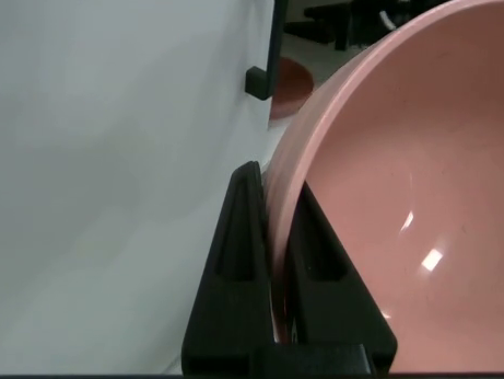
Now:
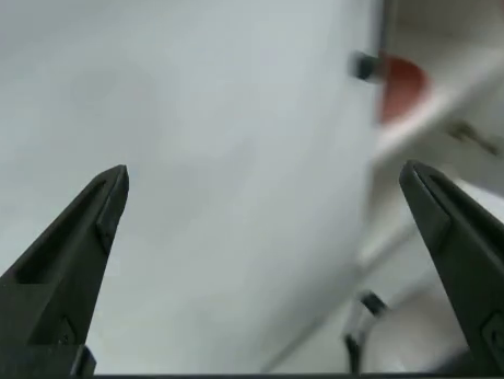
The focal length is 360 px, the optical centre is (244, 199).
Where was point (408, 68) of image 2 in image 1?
[298, 71]
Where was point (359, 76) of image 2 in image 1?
[249, 93]
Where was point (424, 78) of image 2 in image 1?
[312, 80]
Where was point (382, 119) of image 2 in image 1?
[270, 126]
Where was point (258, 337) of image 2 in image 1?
[147, 364]
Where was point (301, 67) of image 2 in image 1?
[188, 91]
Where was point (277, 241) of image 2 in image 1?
[164, 272]
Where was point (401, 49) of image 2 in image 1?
[287, 50]
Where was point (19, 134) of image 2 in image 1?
out of view
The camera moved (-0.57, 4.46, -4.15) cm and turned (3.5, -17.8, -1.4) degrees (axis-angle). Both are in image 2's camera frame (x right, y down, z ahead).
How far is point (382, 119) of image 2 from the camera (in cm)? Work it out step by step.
Same point in image 1: (270, 126)
Lens distortion: small
Corrected for the turn = (270, 126) rotated by (-3.5, 17.8, 1.4) degrees = (390, 146)
Disparity in y = 146 − 119 = 27 px
Pixels from centre = 146 − 199 = -53 px
Depth = (focal length × move down − pixels from centre × move ahead) / disparity = (360 × 4.46 − (-53) × (-4.15)) / 27 = (1605.6 − 219.95) / 27 = 1385.65 / 27 = 51.3 cm
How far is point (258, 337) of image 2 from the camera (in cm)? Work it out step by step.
Same point in image 1: (147, 364)
Lens distortion: small
Corrected for the turn = (147, 364) rotated by (-3.5, 17.8, 1.4) degrees = (256, 384)
Disparity in y = 384 − 337 = 47 px
Pixels from centre = 384 − 199 = 185 px
Depth = (focal length × move down − pixels from centre × move ahead) / disparity = (360 × 4.46 − 185 × (-4.15)) / 47 = (1605.6 − (-767.75)) / 47 = 2373.35 / 47 = 50.5 cm
